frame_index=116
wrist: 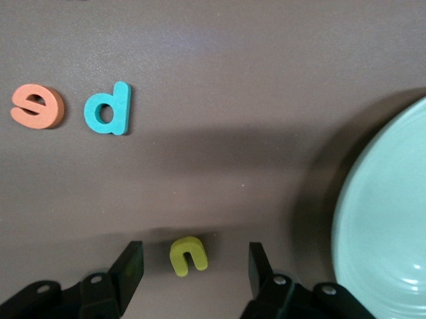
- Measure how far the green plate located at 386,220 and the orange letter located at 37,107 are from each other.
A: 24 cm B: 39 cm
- A
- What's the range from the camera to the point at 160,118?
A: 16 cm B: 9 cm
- A
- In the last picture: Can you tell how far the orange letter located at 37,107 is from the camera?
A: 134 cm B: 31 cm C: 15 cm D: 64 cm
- C
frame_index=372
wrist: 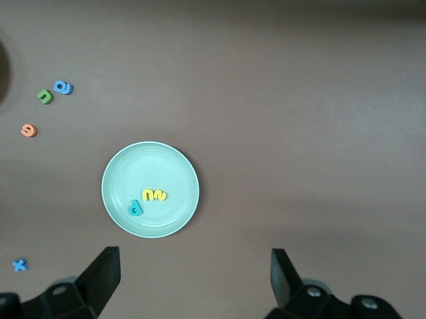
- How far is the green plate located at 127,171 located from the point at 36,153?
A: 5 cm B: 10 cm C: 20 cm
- C
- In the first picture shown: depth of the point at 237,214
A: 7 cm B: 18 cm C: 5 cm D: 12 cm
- B
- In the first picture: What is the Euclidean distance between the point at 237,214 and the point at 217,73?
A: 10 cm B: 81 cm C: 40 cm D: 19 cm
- A
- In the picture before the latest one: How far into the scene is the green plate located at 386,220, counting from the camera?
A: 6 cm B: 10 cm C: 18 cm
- C
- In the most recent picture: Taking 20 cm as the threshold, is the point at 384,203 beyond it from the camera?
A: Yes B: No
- A
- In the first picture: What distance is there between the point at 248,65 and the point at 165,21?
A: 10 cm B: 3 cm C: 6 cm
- C
